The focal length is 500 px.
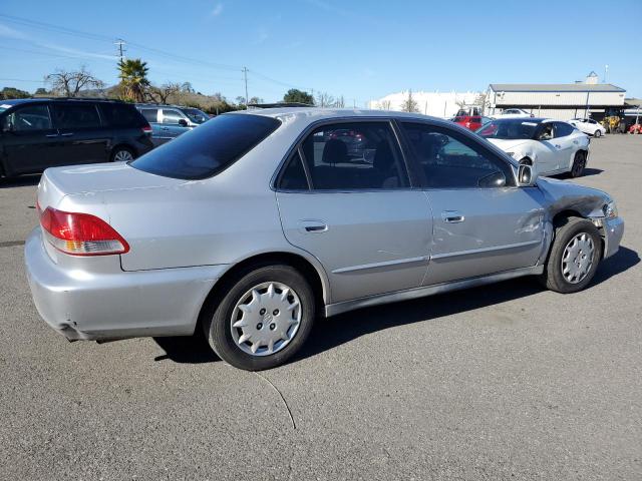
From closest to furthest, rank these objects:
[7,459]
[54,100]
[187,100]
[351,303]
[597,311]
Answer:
[7,459]
[351,303]
[597,311]
[54,100]
[187,100]

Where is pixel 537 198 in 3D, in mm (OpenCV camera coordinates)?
(1765, -340, 4070)

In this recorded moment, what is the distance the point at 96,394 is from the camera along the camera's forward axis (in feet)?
9.11

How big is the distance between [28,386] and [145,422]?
81cm

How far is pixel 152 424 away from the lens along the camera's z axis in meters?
2.54

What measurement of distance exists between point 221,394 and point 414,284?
61.2 inches

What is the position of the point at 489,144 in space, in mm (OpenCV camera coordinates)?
(1337, -762, 3967)

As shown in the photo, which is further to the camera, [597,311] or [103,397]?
[597,311]

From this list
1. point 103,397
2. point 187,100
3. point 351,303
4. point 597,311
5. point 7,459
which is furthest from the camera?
point 187,100

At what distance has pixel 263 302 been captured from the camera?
9.78ft

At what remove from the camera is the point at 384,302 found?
350 centimetres

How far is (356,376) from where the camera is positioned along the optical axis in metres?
3.06

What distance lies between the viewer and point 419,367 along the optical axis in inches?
126

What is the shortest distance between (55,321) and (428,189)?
247 cm

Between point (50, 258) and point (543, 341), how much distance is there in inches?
129

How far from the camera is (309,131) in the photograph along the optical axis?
10.5ft

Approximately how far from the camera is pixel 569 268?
4.44 m

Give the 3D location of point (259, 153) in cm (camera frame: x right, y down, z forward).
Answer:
(-37, -53, 302)

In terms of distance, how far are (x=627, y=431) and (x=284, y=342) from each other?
76.2 inches

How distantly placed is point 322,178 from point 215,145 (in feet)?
2.39

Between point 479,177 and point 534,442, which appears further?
point 479,177

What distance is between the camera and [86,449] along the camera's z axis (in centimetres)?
233

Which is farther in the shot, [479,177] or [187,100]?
[187,100]
